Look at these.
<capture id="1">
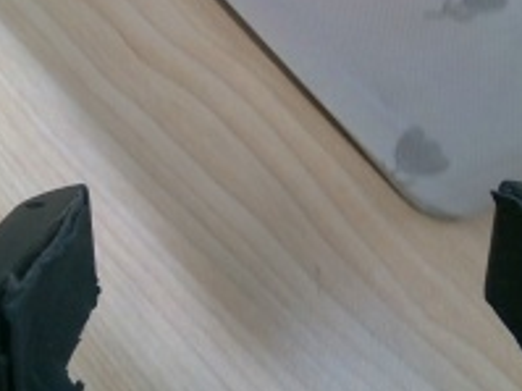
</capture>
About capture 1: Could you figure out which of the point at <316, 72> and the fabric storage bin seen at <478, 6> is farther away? point at <316, 72>
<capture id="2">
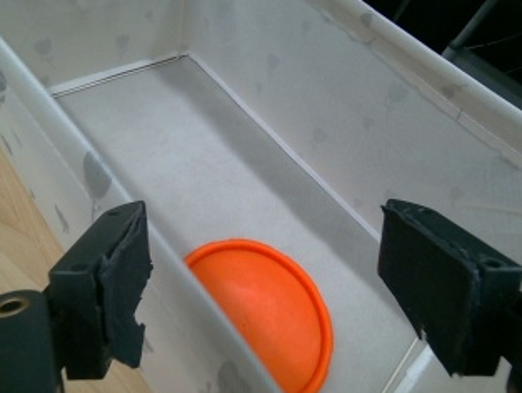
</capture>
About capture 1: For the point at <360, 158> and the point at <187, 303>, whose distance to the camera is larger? point at <360, 158>
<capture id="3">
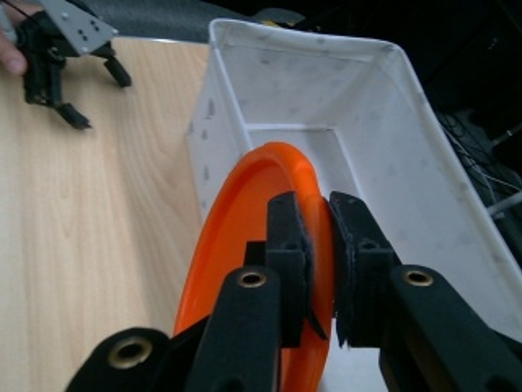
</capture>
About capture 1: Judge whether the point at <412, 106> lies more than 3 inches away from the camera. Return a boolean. true
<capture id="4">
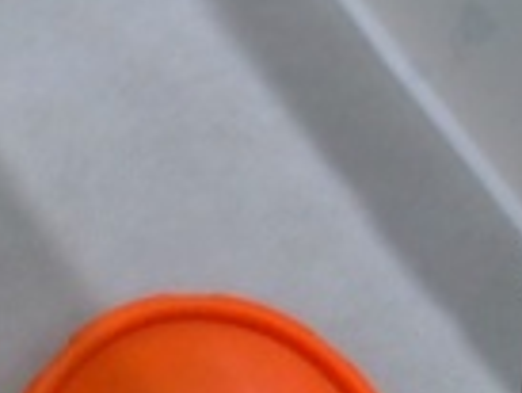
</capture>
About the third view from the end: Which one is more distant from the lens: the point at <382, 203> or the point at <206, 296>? point at <382, 203>
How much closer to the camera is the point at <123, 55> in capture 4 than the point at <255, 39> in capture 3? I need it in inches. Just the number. 2.7
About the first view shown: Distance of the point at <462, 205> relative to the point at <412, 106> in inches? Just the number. 1.7
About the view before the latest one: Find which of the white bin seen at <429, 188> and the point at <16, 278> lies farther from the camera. white bin seen at <429, 188>
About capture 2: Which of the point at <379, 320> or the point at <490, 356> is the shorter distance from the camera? point at <490, 356>
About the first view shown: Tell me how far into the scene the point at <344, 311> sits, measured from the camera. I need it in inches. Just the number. 7.2
